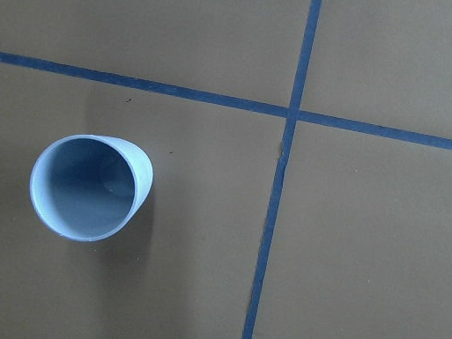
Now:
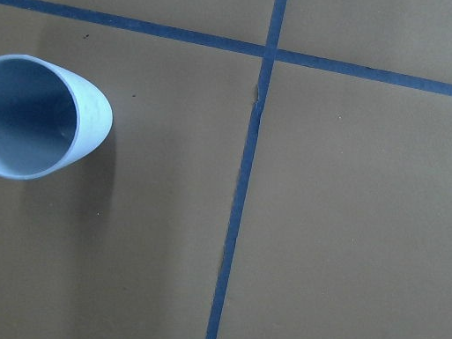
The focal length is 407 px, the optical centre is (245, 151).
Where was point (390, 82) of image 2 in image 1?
[401, 139]
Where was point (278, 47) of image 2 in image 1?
[300, 108]
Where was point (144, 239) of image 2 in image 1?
[179, 281]
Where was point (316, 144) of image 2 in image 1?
[335, 195]
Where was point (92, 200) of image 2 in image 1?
[133, 246]
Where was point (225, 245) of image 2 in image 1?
[252, 286]
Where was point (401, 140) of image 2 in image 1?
[411, 190]
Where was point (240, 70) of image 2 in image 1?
[267, 129]
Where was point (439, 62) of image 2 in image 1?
[444, 120]
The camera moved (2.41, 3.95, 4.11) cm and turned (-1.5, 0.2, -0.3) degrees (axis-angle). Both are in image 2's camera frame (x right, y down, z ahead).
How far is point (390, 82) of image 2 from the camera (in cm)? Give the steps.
Match in image 1: (401, 139)
Lens distortion: small
Without the rotation = (401, 139) rotated by (1.5, -0.2, 0.3) degrees = (400, 129)
Shift in y = 129 − 82 = 47 px
Pixels from centre = 129 − 151 = -22 px
Depth = (focal length × move down − pixels from centre × move ahead) ÷ shift = (407 × 3.95 − (-22) × 4.11) ÷ 47 = (1607.65 − (-90.42)) ÷ 47 = 1698.07 ÷ 47 = 36.1 cm
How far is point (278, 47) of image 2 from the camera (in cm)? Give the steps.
Match in image 1: (300, 108)
Lens distortion: small
Without the rotation = (300, 108) rotated by (1.5, -0.2, 0.3) degrees = (299, 98)
Shift in y = 98 − 47 = 51 px
Pixels from centre = 98 − 151 = -53 px
Depth = (focal length × move down − pixels from centre × move ahead) ÷ shift = (407 × 3.95 − (-53) × 4.11) ÷ 51 = (1607.65 − (-217.83)) ÷ 51 = 1825.48 ÷ 51 = 35.8 cm
